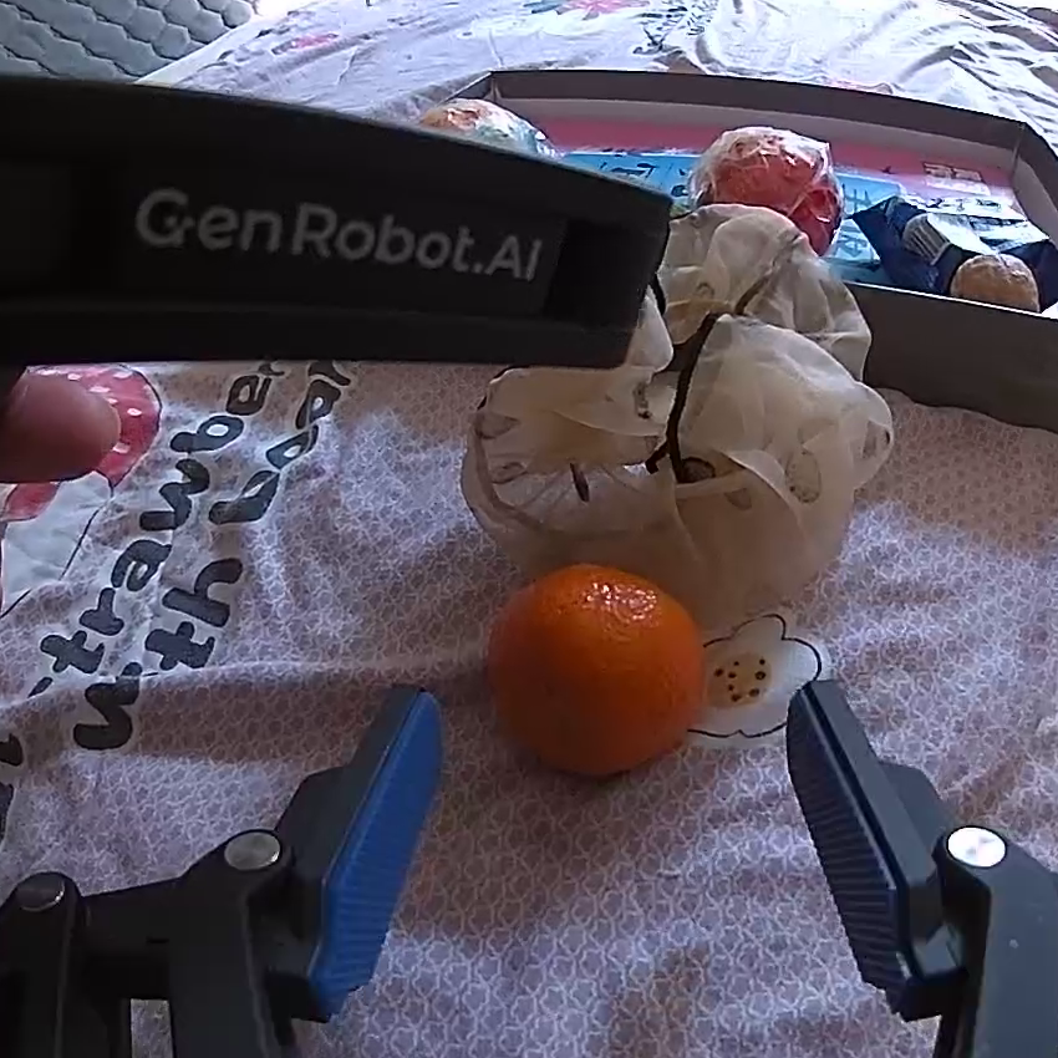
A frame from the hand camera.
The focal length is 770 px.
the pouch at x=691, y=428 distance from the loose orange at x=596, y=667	48 mm
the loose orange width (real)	40 mm
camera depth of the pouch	143 mm
